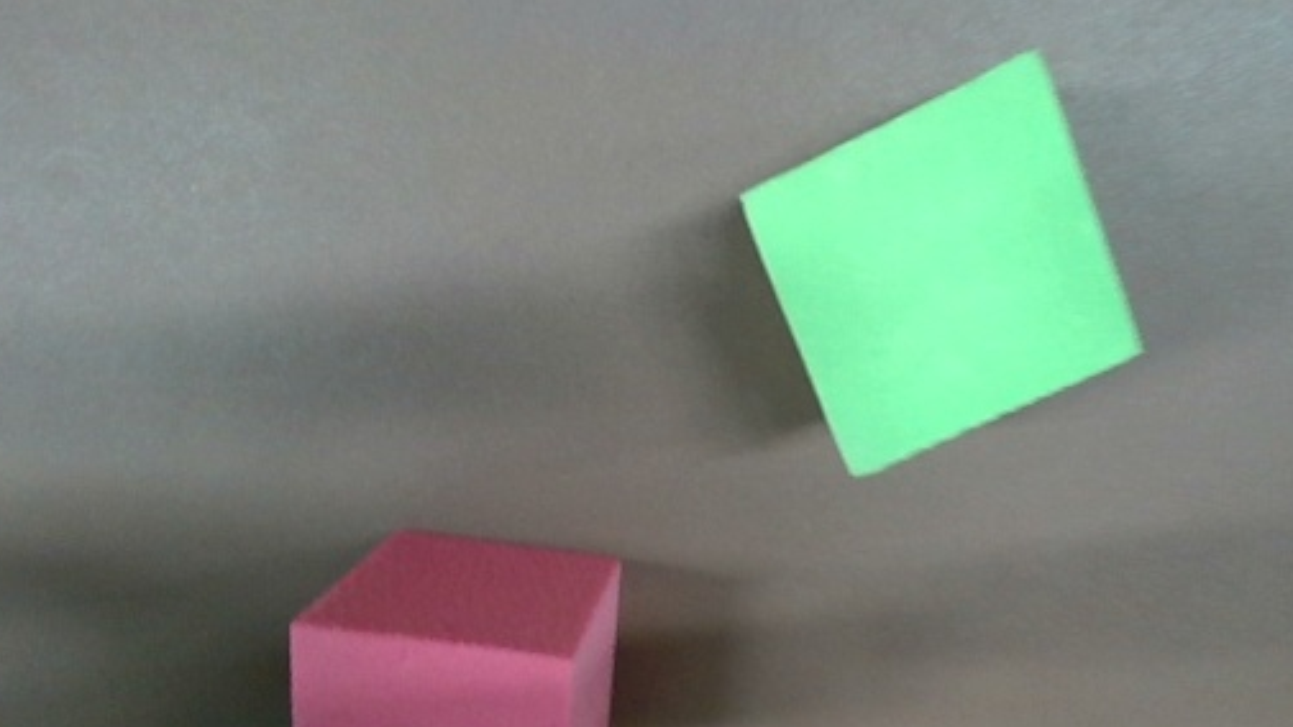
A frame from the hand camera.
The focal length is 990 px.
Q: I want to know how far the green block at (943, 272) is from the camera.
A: The camera is separated from the green block at (943, 272) by 18 centimetres.
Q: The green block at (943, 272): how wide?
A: The breadth of the green block at (943, 272) is about 6 centimetres.
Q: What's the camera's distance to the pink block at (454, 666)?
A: From where the picture was taken, the pink block at (454, 666) is about 20 centimetres away.
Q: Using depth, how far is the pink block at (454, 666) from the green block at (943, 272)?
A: From the pink block at (454, 666) to the green block at (943, 272) it is 12 centimetres.
